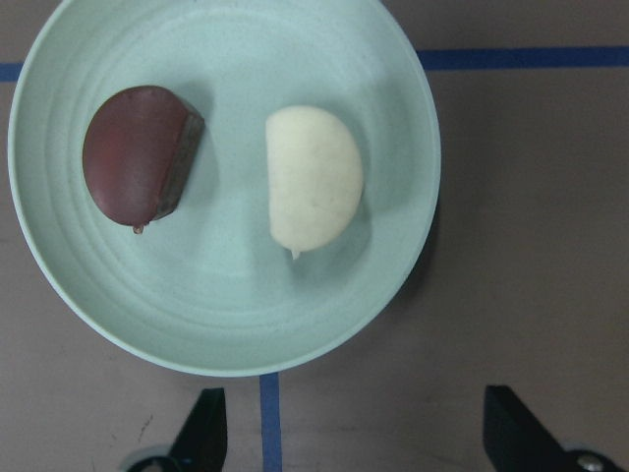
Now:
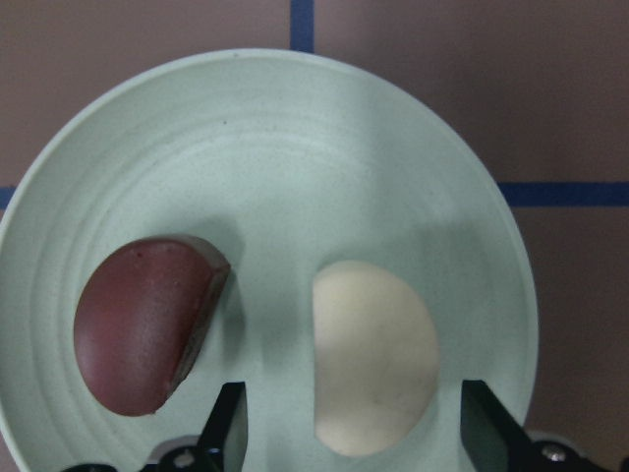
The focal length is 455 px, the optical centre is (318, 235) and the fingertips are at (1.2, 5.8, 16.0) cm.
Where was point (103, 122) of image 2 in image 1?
out of view
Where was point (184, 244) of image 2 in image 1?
[164, 89]
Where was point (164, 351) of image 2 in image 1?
[153, 172]
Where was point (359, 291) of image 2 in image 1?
[300, 122]
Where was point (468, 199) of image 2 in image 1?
[391, 58]
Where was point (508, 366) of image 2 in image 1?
[421, 189]
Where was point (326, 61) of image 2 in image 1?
out of view
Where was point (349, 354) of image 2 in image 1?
[294, 170]
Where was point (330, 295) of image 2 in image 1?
[278, 126]
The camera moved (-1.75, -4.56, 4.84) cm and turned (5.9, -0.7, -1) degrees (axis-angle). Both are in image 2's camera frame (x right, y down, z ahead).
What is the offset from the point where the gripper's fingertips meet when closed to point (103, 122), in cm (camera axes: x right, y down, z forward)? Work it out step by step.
Match in image 1: out of view, so can't triangulate
Depth ≈ 16.5 cm
Right of the camera = (x - centre x) · depth / focal length = (103 - 318) · 16.5 / 455 = -7.8 cm
Down from the camera = (y - centre y) · depth / focal length = (122 - 235) · 16.5 / 455 = -4.1 cm
Offset = (right, down, depth) - fingertips = (-7.8, -4.1, 16.5) - (1.2, 5.8, 16.0) = (-9.0, -9.9, 0.5) cm
If I closed now, would that point be between the fingertips? no
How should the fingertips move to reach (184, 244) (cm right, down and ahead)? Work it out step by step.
Match in image 1: (164, 89)
Lens distortion: small
Without the rotation = (164, 89) rotated by (-5.9, 0.7, 1) degrees = (176, 137)
Parallax in y = 137 - 244 = -107 px
Pixels from centre = 137 - 235 = -98 px
Depth = (focal length · move down - pixels from centre · move ahead) / parallax = (455 · (-4.56) - (-98) · 4.84) / (-107) = (-2074.8 - (-474.32)) / (-107) = -1600.48 / (-107) = 15.0 cm
Right of the camera = (x - centre x) · depth / focal length = (184 - 318) · 15.0 / 455 = -4.4 cm
Down from the camera = (y - centre y) · depth / focal length = (244 - 235) · 15.0 / 455 = 0.3 cm
Offset = (right, down, depth) - fingertips = (-4.4, 0.3, 15.0) - (1.2, 5.8, 16.0) = (-5.6, -5.5, -1.0) cm
If I closed now, would that point be between the fingertips? no
